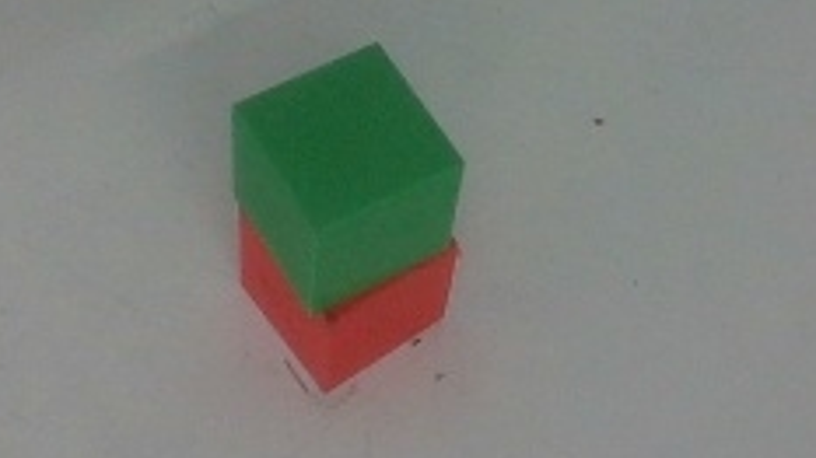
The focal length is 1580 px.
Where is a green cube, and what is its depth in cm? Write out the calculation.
Pixel: (348, 162)
Endpoints: (298, 77), (396, 274)
Size in the image = sqrt((396 - 298)^2 + (274 - 77)^2) = 220 px
True size: about 6.9 cm
Depth = focal length * true size / size in the image = 1580 * 6.9 / 220 = 49.6 cm
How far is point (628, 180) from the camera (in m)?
0.589
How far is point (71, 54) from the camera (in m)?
0.610
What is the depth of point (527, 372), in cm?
54.1
